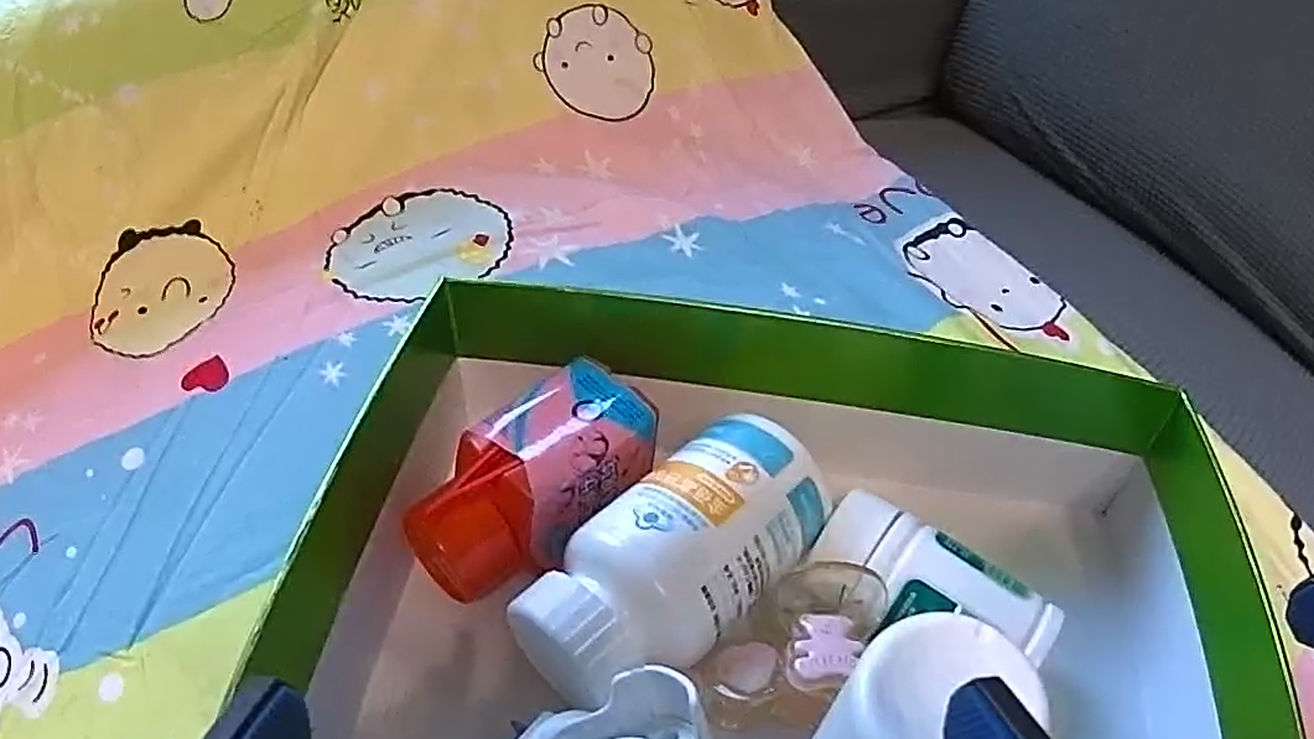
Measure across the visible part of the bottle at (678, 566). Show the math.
Actual span ≈ 4.7 cm
Edge pixels: (613, 501), (734, 622)
Span in pixels = √((734 - 613)² + (622 - 501)²) = 171 px
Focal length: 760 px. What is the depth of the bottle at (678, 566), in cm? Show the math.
Distance from the camera = focal length · actual span / span in pixels = 760 · 4.7 / 171 = 20.9 cm
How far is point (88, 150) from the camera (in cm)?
32.5
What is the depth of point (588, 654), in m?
0.188
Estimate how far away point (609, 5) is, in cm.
42.8
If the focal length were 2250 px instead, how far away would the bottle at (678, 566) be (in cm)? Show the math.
Distance from the camera = focal length · actual span / span in pixels = 2250 · 4.7 / 171 = 61.8 cm
